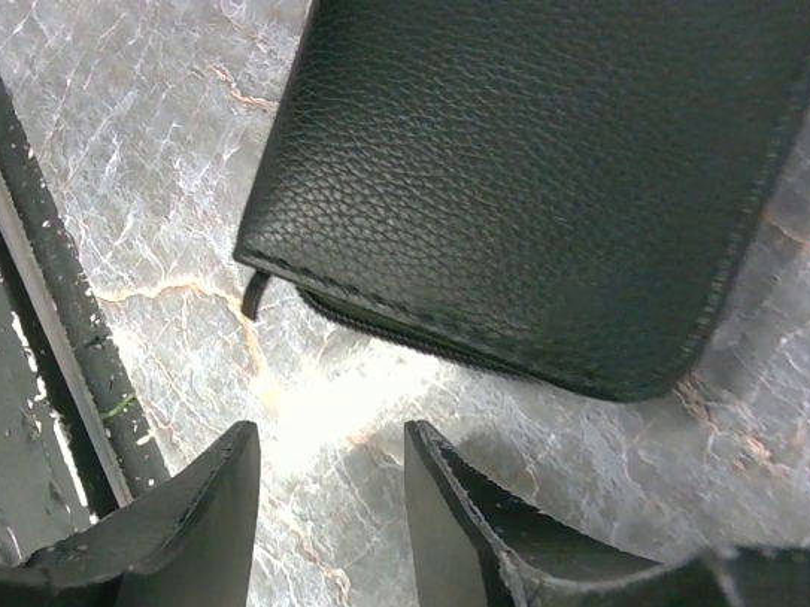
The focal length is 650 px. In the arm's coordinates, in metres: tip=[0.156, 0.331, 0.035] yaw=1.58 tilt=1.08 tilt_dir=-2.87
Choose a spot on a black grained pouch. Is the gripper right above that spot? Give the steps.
Black grained pouch: pixel (527, 149)
Going straight down, the gripper lands at: (377, 435)
Offset right in the image ≈ 0.048 m
Offset up in the image ≈ 0.057 m
Image right, in the arm's axes = (cos(yaw), sin(yaw)) = (cos(1.58), sin(1.58)) = (-0.009, 1.000)
Image up, in the arm's axes = (-sin(yaw), cos(yaw)) = (-1.000, -0.009)
Move = offset right * image right + offset up * image up = 0.048 * (-0.009, 1.000) + 0.057 * (-1.000, -0.009) = (-0.057, 0.047) m
Target = tip + move = (0.156, 0.331) + (-0.057, 0.047) = (0.099, 0.378) m
Distance to move = sqrt((-0.057)^2 + 0.047^2) = 0.074 m
Lined up (within 0.02 m)? 0.074 >= 0.02, so no
